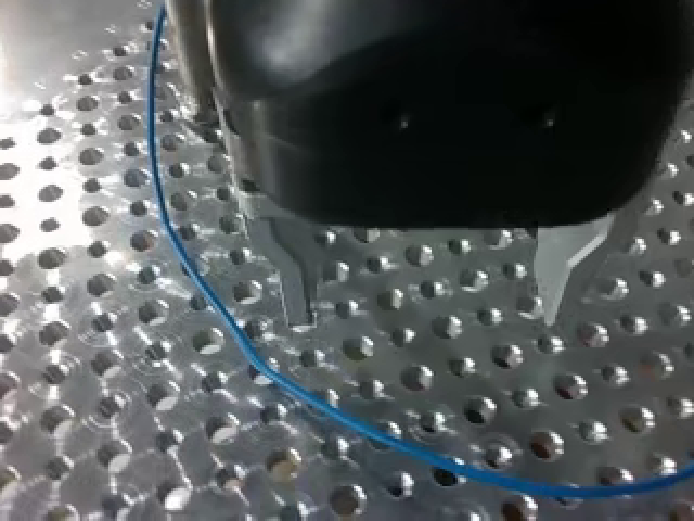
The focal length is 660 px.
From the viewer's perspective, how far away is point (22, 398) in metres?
0.189

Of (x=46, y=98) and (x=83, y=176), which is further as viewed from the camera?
(x=46, y=98)

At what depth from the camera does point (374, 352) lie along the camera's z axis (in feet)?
0.644

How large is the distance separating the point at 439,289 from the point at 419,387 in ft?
0.113

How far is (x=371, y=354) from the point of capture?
19.6cm

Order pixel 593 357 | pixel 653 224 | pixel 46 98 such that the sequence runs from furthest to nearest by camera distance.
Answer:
pixel 46 98, pixel 653 224, pixel 593 357

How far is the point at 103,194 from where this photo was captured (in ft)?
0.761

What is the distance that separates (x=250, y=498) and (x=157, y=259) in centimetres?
8.4

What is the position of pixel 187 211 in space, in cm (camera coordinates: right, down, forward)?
(-5.4, -1.6, 22.8)

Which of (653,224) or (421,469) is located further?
(653,224)

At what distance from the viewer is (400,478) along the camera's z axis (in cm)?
17.5

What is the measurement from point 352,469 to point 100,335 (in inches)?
3.37

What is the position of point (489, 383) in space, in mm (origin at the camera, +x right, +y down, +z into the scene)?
(42, 36, 190)

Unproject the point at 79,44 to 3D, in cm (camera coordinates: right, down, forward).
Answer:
(-10.9, -8.8, 27.8)

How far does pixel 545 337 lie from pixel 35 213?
0.563 ft

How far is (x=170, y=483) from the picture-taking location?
0.175 m

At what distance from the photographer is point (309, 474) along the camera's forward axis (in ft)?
0.577

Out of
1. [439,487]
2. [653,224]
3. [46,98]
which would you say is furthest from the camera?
[46,98]

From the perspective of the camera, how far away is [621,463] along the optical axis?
0.176 m

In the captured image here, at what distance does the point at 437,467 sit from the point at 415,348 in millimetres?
36

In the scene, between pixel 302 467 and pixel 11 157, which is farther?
pixel 11 157

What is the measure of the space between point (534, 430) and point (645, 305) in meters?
0.058

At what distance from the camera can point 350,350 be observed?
19.7 cm
